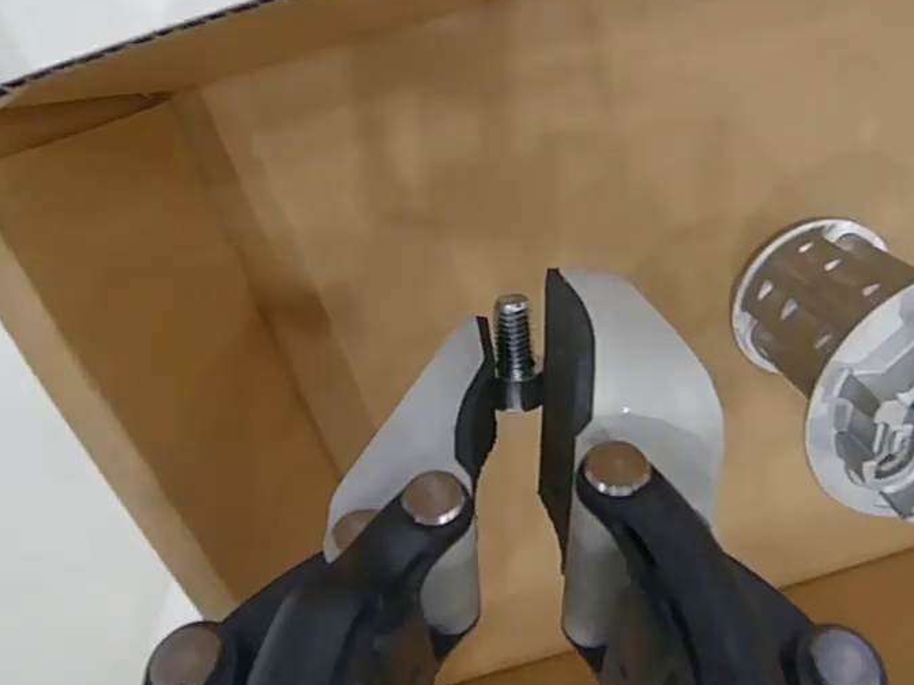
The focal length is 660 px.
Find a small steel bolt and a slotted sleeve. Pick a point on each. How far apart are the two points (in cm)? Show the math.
Small steel bolt: pixel (518, 356), depth: about 11.7 cm
Slotted sleeve: pixel (910, 387), depth: about 11.6 cm
Gap across the image: about 7.1 cm
Depth gap = 11.7 - 11.6 = 0.1 cm
Total distance = sqrt(gap across the image^2 + depth gap^2) = sqrt(7.1^2 + 0.1^2) = 7.1 cm
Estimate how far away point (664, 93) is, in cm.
15.5
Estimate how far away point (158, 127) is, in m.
0.137
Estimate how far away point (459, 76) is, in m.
0.147
